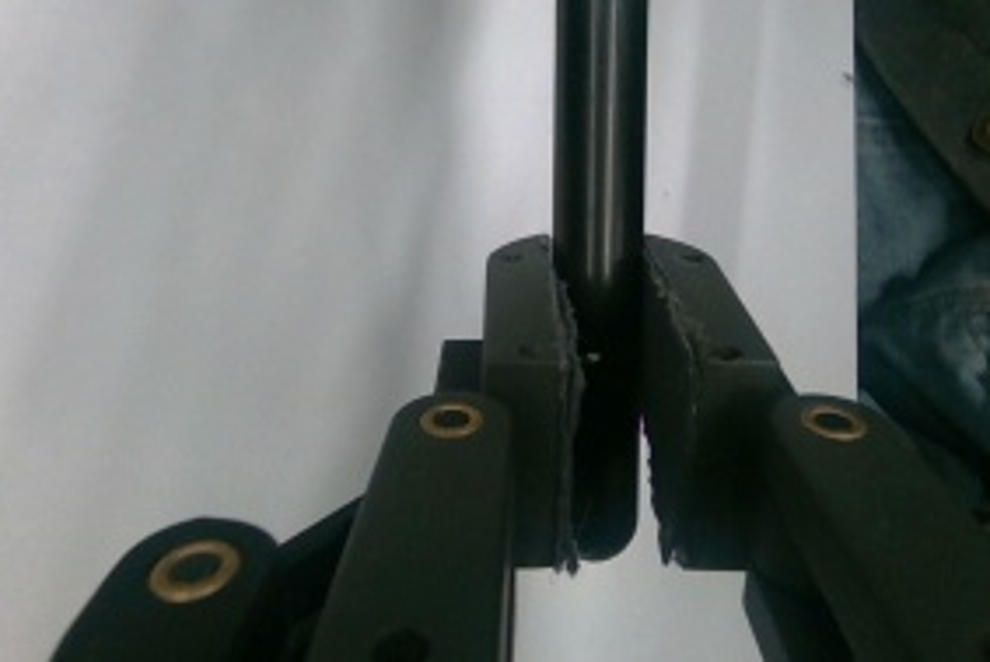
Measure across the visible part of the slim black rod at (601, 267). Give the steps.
Physical size ≈ 1.0 cm
Opposite edges: (559, 266), (643, 268)
Apparent size = √((643 - 559)² + (268 - 266)²) = 84 px
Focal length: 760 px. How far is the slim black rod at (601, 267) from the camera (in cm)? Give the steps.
Depth = focal length × physical size / apparent size = 760 × 1.0 / 84 = 9.0 cm
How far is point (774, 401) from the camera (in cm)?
7.3
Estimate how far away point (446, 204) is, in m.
0.17
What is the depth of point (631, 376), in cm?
9.3
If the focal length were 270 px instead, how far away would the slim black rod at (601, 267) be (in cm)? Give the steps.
Depth = focal length × physical size / apparent size = 270 × 1.0 / 84 = 3.2 cm
